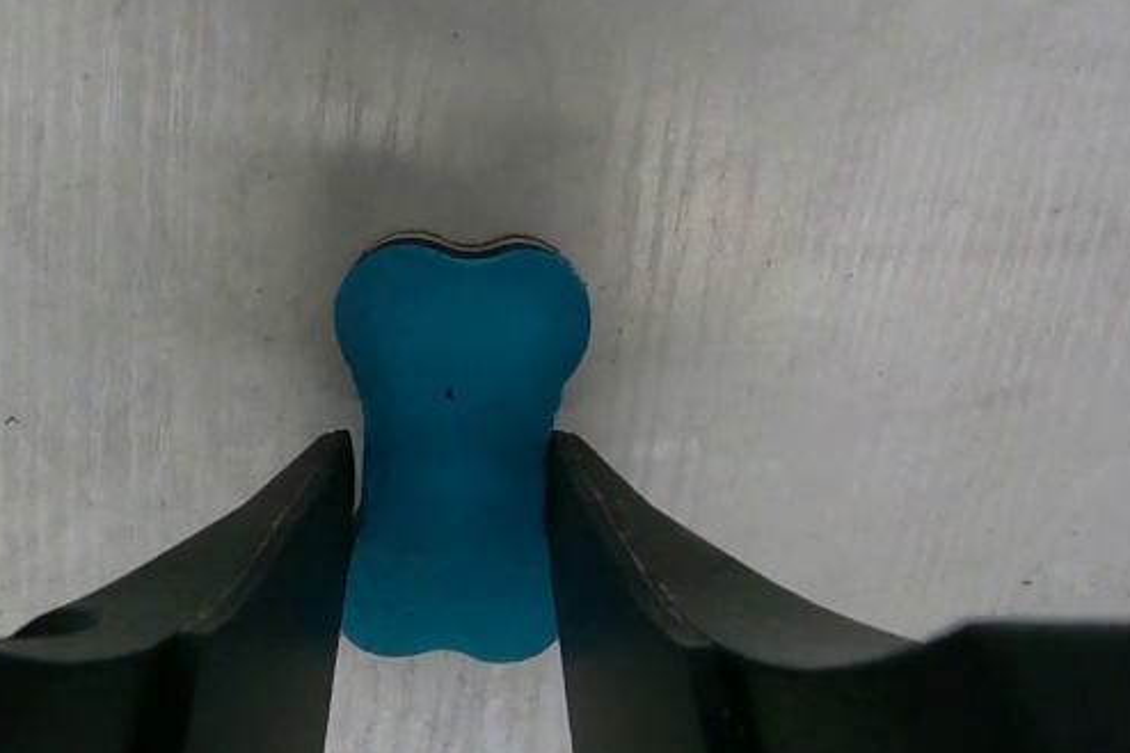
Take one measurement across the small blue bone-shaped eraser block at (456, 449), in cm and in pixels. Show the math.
True span ≈ 6.9 cm
Opposite edges: (449, 649), (465, 249)
Span in the image = √((465 - 449)² + (649 - 249)²) = 400 px
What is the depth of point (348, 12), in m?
0.144
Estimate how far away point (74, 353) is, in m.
0.160
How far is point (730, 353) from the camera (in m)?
0.157
